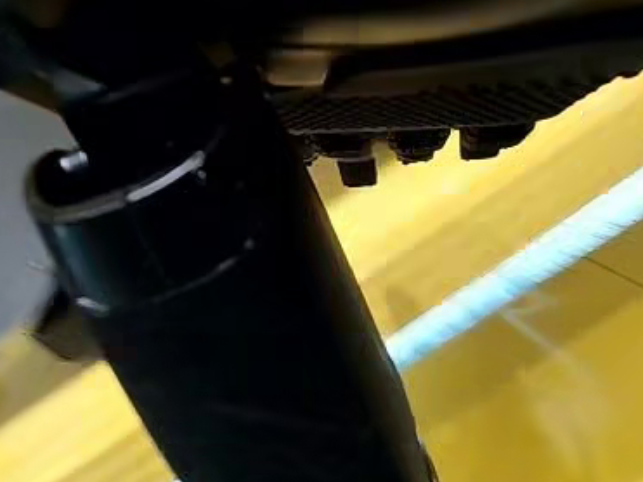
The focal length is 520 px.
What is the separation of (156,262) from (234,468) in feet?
0.096

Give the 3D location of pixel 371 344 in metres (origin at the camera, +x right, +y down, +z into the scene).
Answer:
(0.007, 0.014, 0.071)

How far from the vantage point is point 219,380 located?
0.208ft

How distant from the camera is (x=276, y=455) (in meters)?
0.067

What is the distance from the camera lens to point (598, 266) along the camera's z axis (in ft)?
2.264

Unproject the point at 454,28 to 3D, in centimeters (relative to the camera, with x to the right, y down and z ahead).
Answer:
(1.4, -2.3, 5.5)

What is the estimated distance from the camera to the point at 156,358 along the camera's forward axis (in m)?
0.063

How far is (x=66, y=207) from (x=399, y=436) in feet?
0.170

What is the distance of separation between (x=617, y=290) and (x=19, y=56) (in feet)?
2.351

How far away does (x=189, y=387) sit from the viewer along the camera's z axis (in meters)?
0.064

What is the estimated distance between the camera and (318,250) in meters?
0.065

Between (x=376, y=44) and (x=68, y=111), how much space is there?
0.114 feet

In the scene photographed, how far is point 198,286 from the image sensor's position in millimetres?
60

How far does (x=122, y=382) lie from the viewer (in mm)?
66

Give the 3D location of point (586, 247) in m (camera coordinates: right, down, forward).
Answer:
(0.393, 0.008, 0.736)

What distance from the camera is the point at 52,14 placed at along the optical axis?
5.6 cm
